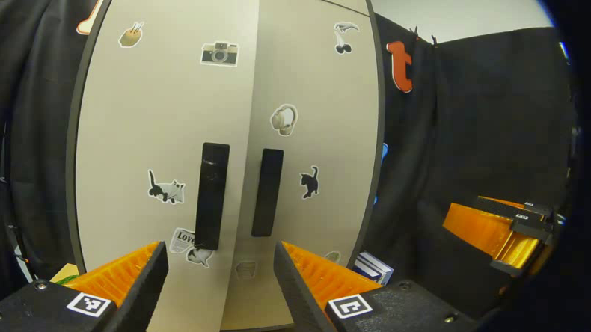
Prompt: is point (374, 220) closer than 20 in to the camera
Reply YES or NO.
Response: NO

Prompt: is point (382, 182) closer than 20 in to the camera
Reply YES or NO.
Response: NO

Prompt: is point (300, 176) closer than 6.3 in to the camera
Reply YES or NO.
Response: NO

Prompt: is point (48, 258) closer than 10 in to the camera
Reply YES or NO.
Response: NO

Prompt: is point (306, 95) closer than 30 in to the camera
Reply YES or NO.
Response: YES

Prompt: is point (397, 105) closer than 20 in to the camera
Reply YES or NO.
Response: NO

